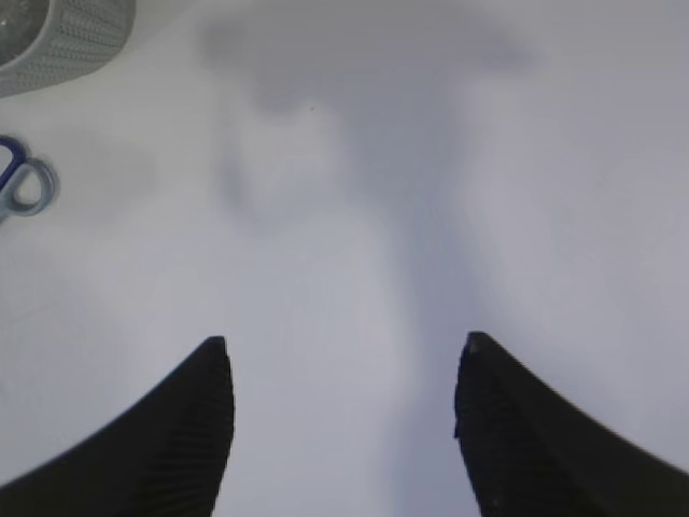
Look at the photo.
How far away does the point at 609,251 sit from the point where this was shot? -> about 30 centimetres
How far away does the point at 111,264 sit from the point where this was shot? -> about 33 centimetres
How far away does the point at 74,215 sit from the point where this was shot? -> about 32 centimetres
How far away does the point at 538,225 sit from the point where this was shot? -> about 30 centimetres
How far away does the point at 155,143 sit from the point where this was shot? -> about 31 centimetres
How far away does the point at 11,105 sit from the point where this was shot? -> about 32 centimetres
